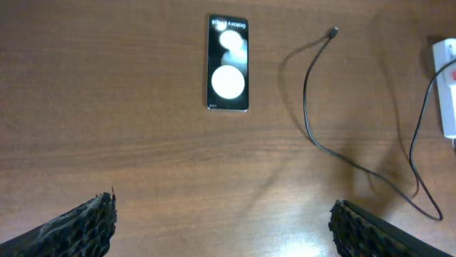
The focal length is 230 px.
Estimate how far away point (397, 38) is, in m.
0.491
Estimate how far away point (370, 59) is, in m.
0.467
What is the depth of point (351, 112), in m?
0.443
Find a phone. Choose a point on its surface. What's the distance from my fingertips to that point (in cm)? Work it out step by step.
Where the fingertips would meet: at (226, 211), depth ≈ 9.5 cm
Phone: at (226, 82), depth ≈ 38.9 cm
Forward = object depth - fingertip depth = 38.9 - 9.5 = 29.4 cm
Right of the fingertips ≈ -0.2 cm
Down from the fingertips ≈ -11.2 cm
Distance = √(forward² + right² + down²) = √(29.4² + (-0.2)² + (-11.2)²) = 31.5 cm
